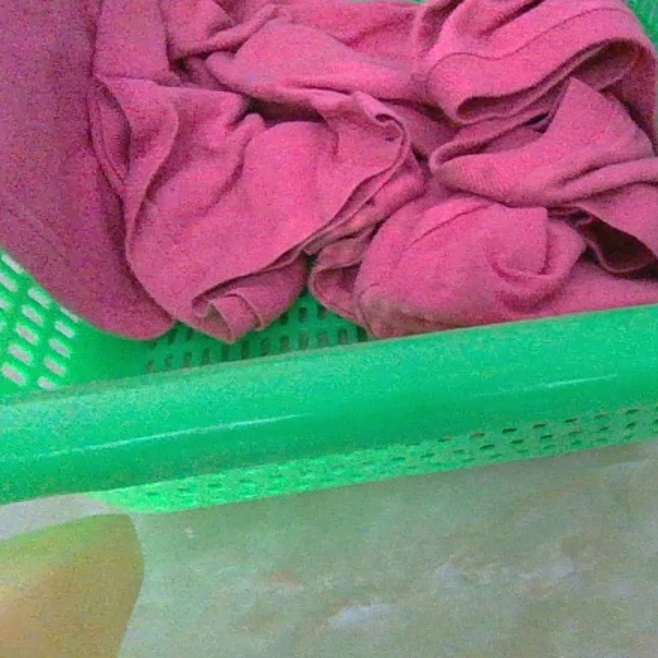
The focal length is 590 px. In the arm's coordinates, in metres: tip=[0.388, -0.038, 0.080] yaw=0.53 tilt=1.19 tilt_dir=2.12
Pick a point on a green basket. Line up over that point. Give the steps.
Green basket: pixel (384, 390)
Going straight down, the gripper lands at: (439, 645)
Error right in the image ≈ -0.004 m
Error up in the image ≈ 0.008 m
Image right, in the arm's axes = (cos(yaw), sin(yaw)) = (cos(0.53), sin(0.53)) = (0.863, 0.506)
Image up, in the arm's axes = (-sin(yaw), cos(yaw)) = (-0.506, 0.863)
Move = error right × image right + error up × image up = -0.004 × (0.863, 0.506) + 0.008 × (-0.506, 0.863) = (-0.008, 0.005) m
Goal = tip + move = (0.388, -0.038) + (-0.008, 0.005) = (0.380, -0.033) m
Distance to move = √((-0.008)² + 0.005²) = 0.009 m
Lined up already (within 0.02 m)? 0.009 < 0.02, so yes
